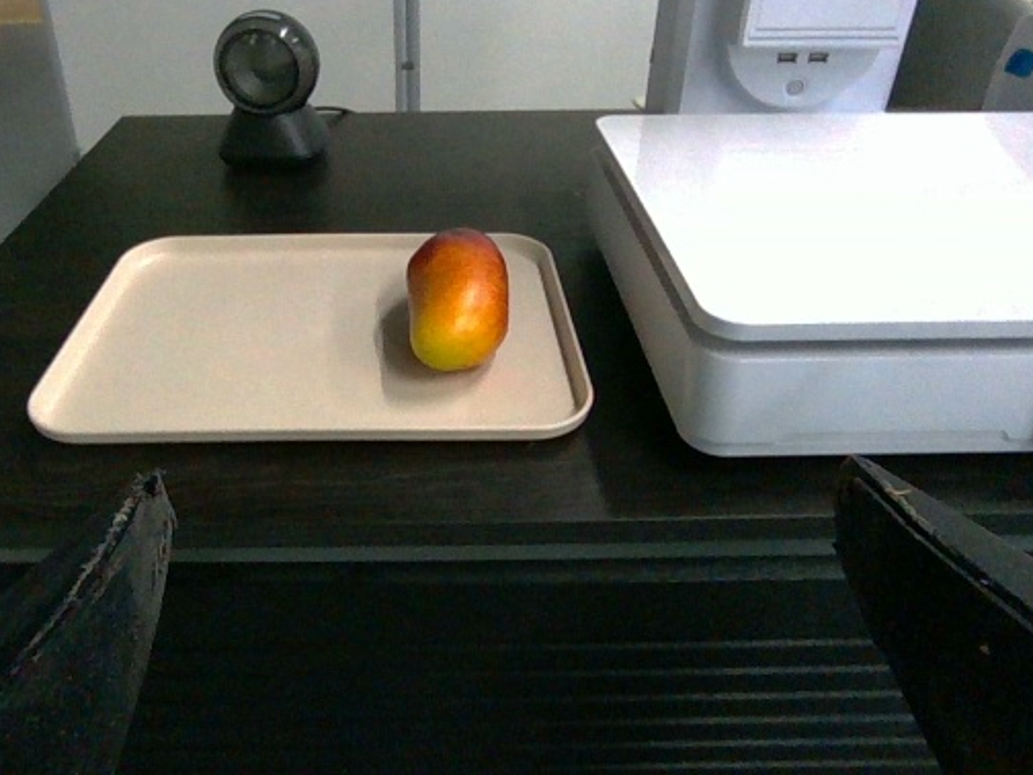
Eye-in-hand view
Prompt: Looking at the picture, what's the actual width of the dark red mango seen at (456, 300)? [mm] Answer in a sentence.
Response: The estimated width of the dark red mango seen at (456, 300) is 58 millimeters.

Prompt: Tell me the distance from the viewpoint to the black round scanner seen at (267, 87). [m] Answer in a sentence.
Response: Seen from the camera, the black round scanner seen at (267, 87) lies at a depth of 0.73 meters.

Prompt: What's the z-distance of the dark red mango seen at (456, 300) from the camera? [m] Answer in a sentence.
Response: Relative to the camera, the dark red mango seen at (456, 300) sits at a depth of 0.45 meters.

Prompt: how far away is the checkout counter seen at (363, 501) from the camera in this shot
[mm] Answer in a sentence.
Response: In camera coordinates, the checkout counter seen at (363, 501) has a depth of 393 millimeters.

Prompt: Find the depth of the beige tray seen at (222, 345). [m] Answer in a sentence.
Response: Measured from the camera, the beige tray seen at (222, 345) is 0.50 meters away.

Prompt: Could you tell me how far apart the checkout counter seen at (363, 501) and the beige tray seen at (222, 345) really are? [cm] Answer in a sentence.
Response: As the crow flies, the checkout counter seen at (363, 501) to the beige tray seen at (222, 345) is 16 centimeters.

